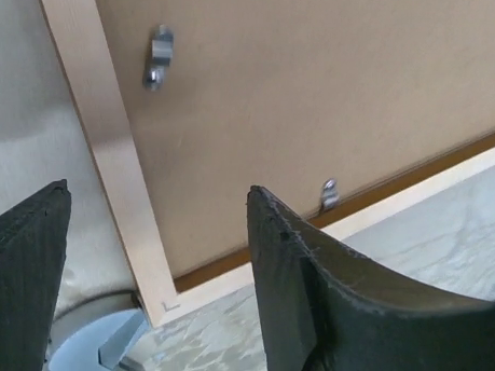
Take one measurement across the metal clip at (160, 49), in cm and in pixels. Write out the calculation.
Physical size ≈ 2.3 cm
Opposite edges: (154, 89), (165, 26)
Size in pixels = √((165 - 154)² + (89 - 26)²) = 64 px
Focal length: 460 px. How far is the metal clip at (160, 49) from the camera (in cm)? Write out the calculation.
Depth = focal length × physical size / size in pixels = 460 × 2.3 / 64 = 16.5 cm
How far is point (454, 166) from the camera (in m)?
0.25
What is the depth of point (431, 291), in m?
0.07
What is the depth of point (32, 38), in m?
0.15
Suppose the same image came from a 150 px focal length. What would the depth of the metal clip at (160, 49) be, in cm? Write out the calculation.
Depth = focal length × physical size / size in pixels = 150 × 2.3 / 64 = 5.4 cm
